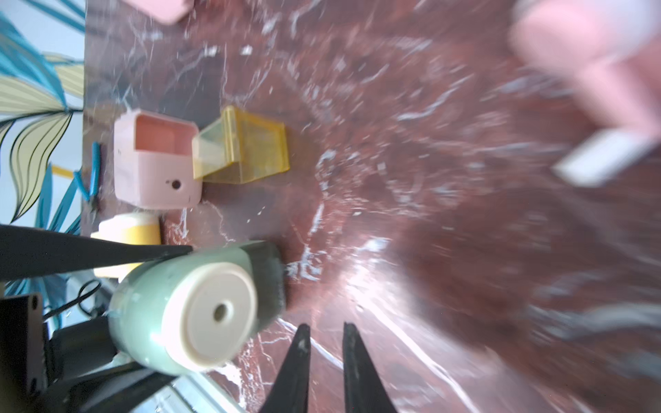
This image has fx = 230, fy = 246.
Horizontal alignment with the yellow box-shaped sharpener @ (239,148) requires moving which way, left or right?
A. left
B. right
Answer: A
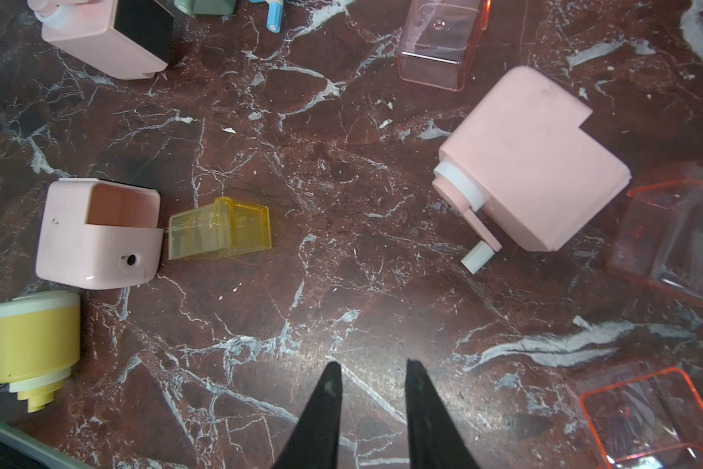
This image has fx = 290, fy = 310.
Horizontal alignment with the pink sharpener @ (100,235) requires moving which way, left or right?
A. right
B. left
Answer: B
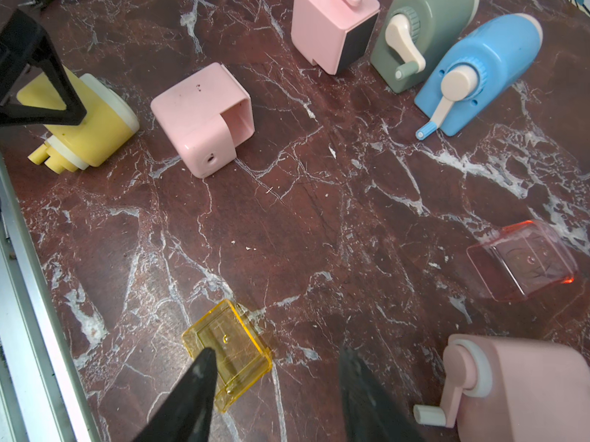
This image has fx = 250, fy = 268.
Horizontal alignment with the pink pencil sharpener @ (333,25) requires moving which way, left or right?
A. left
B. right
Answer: B
